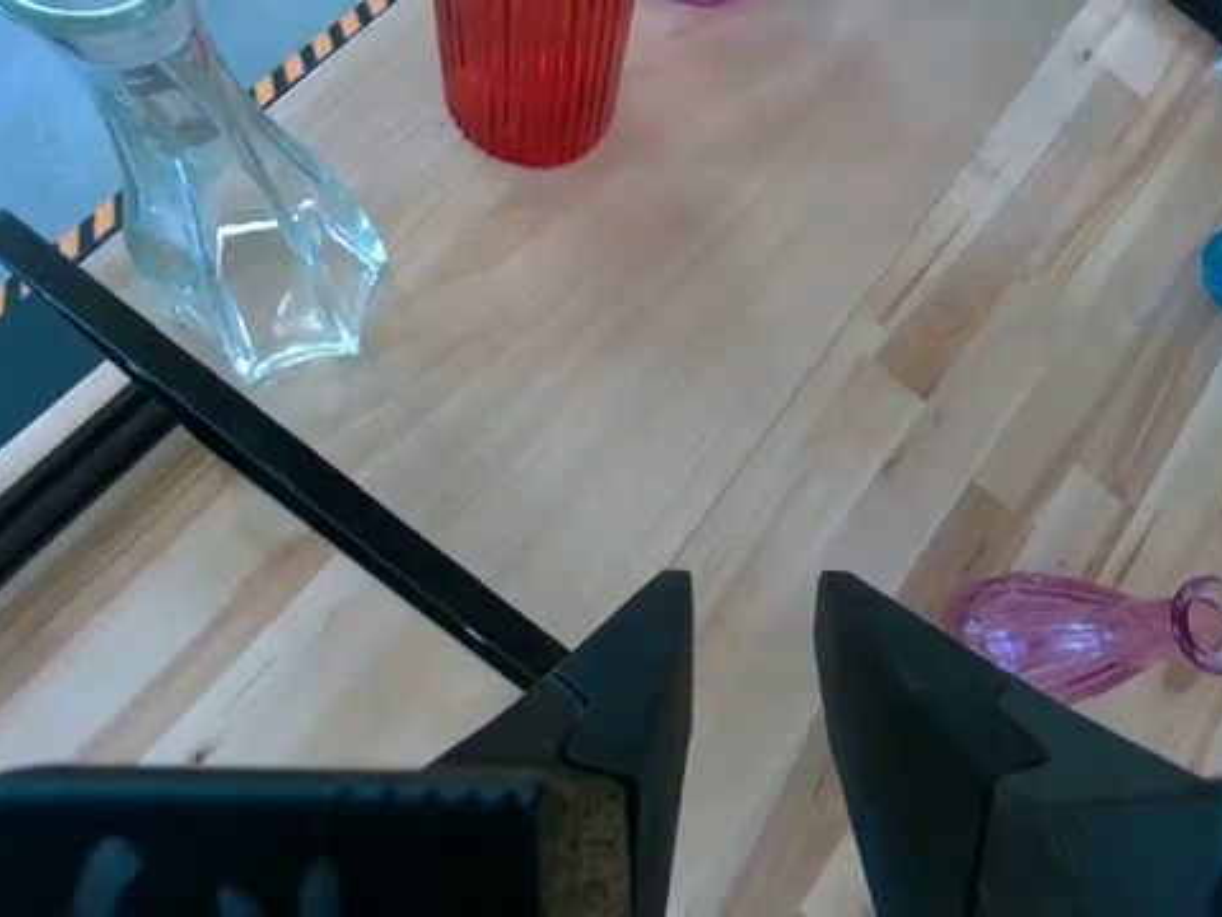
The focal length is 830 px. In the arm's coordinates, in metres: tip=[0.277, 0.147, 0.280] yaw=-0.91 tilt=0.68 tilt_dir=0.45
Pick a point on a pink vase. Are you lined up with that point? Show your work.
Pink vase: pixel (1060, 627)
Spot straight below the gripper: (609, 697)
Gap right in the image ≈ 0.188 m
Gap up in the image ≈ 0.027 m
Image right, in the arm's axes = (cos(yaw), sin(yaw)) = (cos(-0.91), sin(-0.91)) = (0.614, -0.790)
Image up, in the arm's axes = (-sin(yaw), cos(yaw)) = (0.790, 0.614)
Move = gap right × image right + gap up × image up = 0.188 × (0.614, -0.790) + 0.027 × (0.790, 0.614) = (0.137, -0.132) m
Target = tip + move = (0.277, 0.147) + (0.137, -0.132) = (0.414, 0.015) m
Length of the move = √(0.137² + (-0.132)²) = 0.190 m
Lined up (within 0.02 m)? 0.190 ≥ 0.02, so no
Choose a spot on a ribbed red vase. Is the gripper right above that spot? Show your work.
Ribbed red vase: pixel (528, 49)
Spot straight below the gripper: (609, 697)
Gap right in the image ≈ -0.044 m
Gap up in the image ≈ 0.173 m
Image right, in the arm's axes = (cos(yaw), sin(yaw)) = (cos(-0.91), sin(-0.91)) = (0.614, -0.790)
Image up, in the arm's axes = (-sin(yaw), cos(yaw)) = (0.790, 0.614)
Move = gap right × image right + gap up × image up = -0.044 × (0.614, -0.790) + 0.173 × (0.790, 0.614) = (0.110, 0.141) m
Target = tip + move = (0.277, 0.147) + (0.110, 0.141) = (0.387, 0.288) m
Length of the move = √(0.110² + 0.141²) = 0.179 m
Lined up (within 0.02 m)? 0.179 ≥ 0.02, so no
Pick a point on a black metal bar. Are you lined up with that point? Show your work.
Black metal bar: pixel (245, 436)
Spot straight below the gripper: (609, 697)
Gap right in the image ≈ -0.110 m
Gap up in the image ≈ 0.058 m
Image right, in the arm's axes = (cos(yaw), sin(yaw)) = (cos(-0.91), sin(-0.91)) = (0.614, -0.790)
Image up, in the arm's axes = (-sin(yaw), cos(yaw)) = (0.790, 0.614)
Move = gap right × image right + gap up × image up = -0.110 × (0.614, -0.790) + 0.058 × (0.790, 0.614) = (-0.022, 0.123) m
Target = tip + move = (0.277, 0.147) + (-0.022, 0.123) = (0.255, 0.270) m
Length of the move = √((-0.022)² + 0.123²) = 0.125 m
Lined up (within 0.02 m)? 0.125 ≥ 0.02, so no
